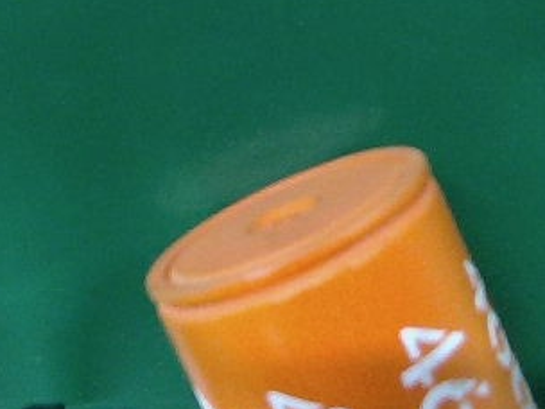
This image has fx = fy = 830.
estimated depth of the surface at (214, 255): 5.2 inches
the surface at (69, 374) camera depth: 6.1 inches
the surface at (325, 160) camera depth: 5.7 inches
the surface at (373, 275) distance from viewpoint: 4.7 inches
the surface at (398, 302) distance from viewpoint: 4.8 inches
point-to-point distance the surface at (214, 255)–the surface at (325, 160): 1.1 inches
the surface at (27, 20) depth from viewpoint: 5.4 inches
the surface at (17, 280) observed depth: 5.9 inches
